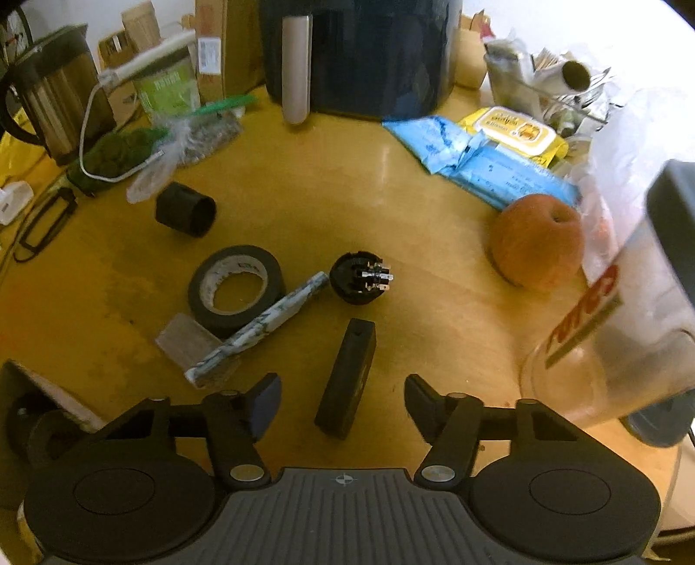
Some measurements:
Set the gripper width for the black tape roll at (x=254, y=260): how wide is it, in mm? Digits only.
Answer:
74
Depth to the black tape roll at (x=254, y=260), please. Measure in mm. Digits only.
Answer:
241
